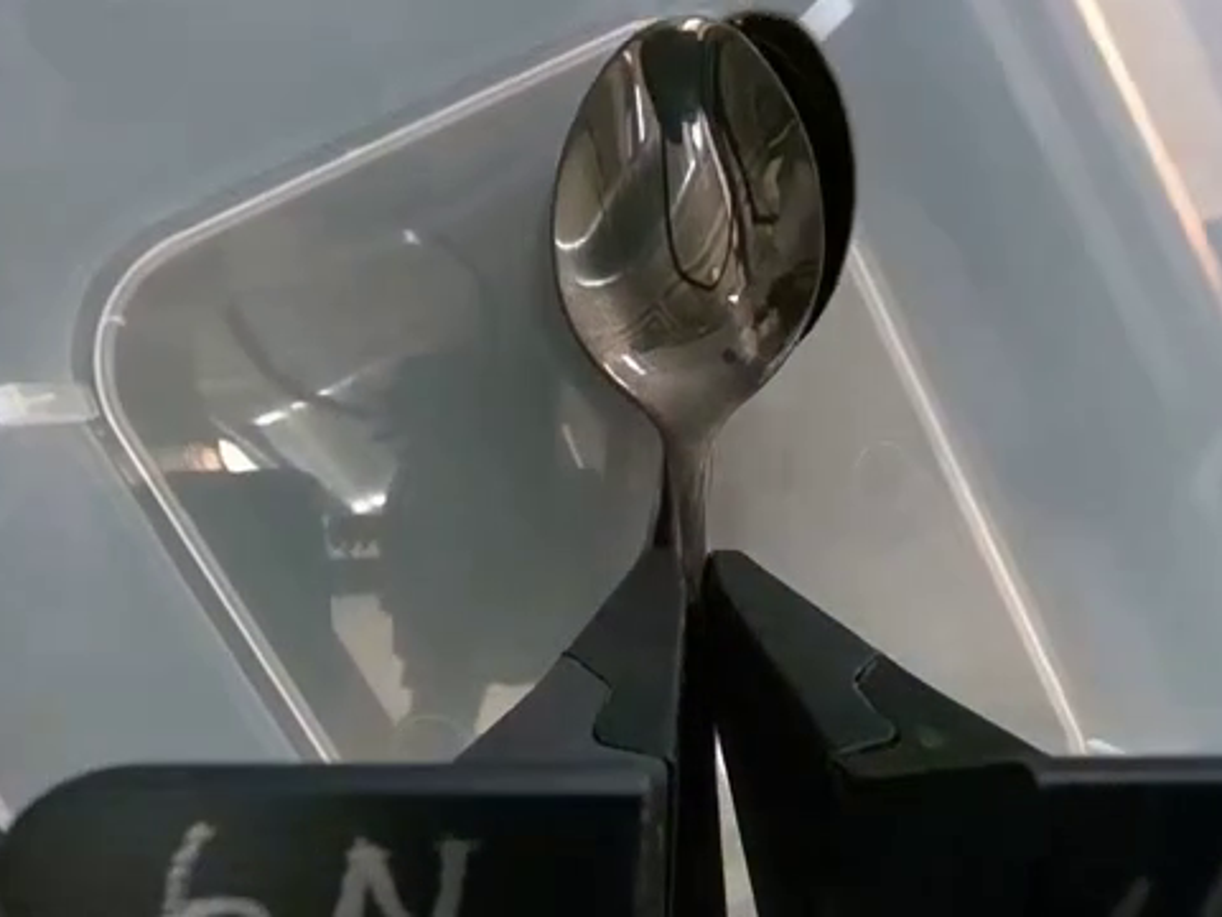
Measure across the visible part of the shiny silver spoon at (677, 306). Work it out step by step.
Actual size ≈ 3.2 cm
Opposite edges: (563, 306), (813, 306)
Size in the image = 813 - 563 = 250 px
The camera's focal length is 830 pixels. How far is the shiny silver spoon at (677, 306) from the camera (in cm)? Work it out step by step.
Distance from the camera = focal length × actual size / size in the image = 830 × 3.2 / 250 = 10.6 cm
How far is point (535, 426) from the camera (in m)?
0.136
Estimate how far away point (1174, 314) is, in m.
0.161
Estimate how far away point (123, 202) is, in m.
0.122
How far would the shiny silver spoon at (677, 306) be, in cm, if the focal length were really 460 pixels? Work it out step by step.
Distance from the camera = focal length × actual size / size in the image = 460 × 3.2 / 250 = 5.9 cm
